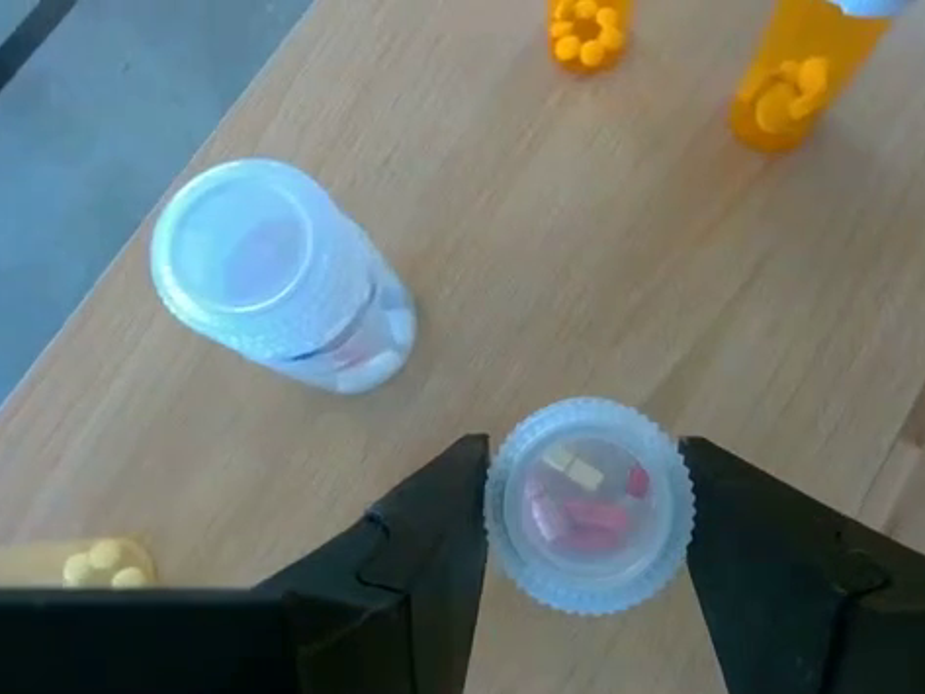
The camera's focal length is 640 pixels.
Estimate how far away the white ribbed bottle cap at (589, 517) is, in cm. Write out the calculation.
Actual size ≈ 3.2 cm
Edges: (589, 399), (589, 614)
Size in the image = 614 − 399 = 215 px
Depth = focal length × actual size / size in the image = 640 × 3.2 / 215 = 9.5 cm
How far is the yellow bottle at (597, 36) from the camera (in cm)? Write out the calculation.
Actual size ≈ 2.0 cm
Edges: (550, 36), (626, 36)
Size in the image = 626 − 550 = 76 px
Depth = focal length × actual size / size in the image = 640 × 2.0 / 76 = 16.8 cm
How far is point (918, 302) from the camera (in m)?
0.16
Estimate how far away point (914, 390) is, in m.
0.15
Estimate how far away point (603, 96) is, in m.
0.17
